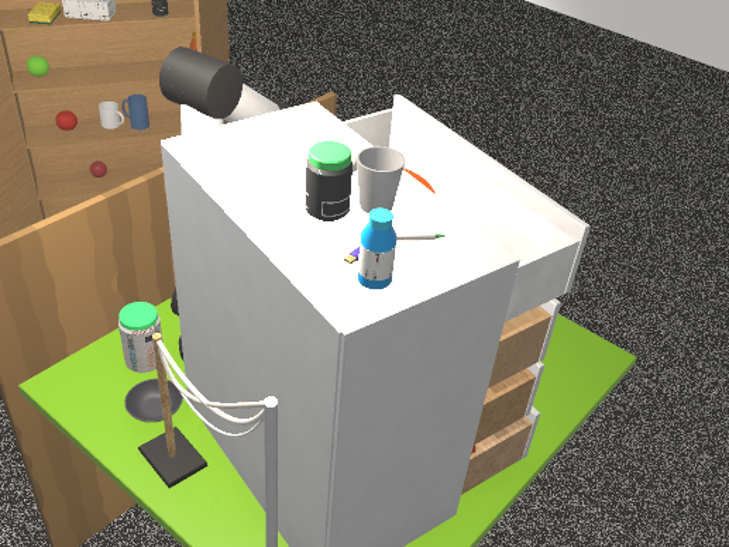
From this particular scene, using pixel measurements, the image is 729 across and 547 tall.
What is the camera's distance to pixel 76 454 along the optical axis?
2.006m

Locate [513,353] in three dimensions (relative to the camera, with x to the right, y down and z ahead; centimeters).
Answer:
(24.5, 13.0, 130.3)

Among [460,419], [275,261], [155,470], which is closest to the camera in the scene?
[275,261]

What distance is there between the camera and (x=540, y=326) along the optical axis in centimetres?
130.6

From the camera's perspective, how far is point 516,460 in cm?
157.3

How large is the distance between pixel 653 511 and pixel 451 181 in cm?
151.7

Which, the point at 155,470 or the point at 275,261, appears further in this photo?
the point at 155,470

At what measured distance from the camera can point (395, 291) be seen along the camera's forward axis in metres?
1.034

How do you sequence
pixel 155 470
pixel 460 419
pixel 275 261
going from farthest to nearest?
pixel 155 470, pixel 460 419, pixel 275 261

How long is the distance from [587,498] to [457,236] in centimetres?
159.4

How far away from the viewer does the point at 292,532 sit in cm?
136.9

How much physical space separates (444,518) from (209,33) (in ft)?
5.966

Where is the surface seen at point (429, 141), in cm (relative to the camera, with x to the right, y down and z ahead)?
(11.7, -23.7, 144.2)

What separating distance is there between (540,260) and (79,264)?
3.378 feet

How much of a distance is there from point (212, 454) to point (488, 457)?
53.5cm

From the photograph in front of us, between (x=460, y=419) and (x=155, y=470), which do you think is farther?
(x=155, y=470)

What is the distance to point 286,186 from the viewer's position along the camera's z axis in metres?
1.205

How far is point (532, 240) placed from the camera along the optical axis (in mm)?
1299

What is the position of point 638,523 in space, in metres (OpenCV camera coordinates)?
(0.822, 0.751, 2.376)

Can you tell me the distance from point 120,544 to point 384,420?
1392 mm

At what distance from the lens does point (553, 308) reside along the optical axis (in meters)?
1.299

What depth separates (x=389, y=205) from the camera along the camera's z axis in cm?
115.9
